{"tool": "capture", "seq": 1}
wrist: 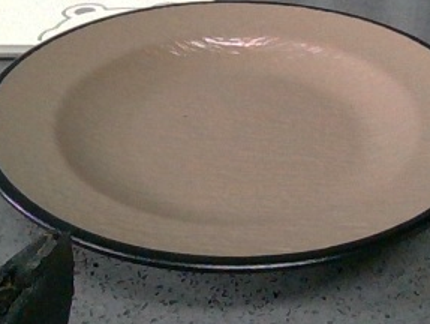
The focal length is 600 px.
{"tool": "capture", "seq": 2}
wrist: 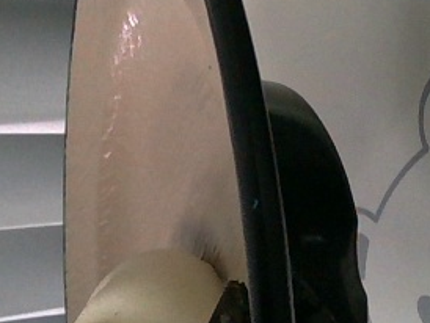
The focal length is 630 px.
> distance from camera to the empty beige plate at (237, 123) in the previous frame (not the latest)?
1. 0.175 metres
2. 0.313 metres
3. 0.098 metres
2
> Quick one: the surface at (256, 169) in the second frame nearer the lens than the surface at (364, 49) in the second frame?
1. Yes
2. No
1
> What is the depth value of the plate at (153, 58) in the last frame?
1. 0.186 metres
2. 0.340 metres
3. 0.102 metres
1
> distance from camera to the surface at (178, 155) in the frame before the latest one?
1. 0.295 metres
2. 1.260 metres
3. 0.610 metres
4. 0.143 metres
1
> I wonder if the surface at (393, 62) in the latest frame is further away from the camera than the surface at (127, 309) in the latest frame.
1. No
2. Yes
2
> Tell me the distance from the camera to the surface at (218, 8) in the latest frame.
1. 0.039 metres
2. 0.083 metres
2
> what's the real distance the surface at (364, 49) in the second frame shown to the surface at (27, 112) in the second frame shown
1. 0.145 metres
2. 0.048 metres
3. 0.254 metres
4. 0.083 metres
3
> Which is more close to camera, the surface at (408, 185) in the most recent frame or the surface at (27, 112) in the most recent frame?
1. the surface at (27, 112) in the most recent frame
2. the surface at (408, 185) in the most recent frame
2
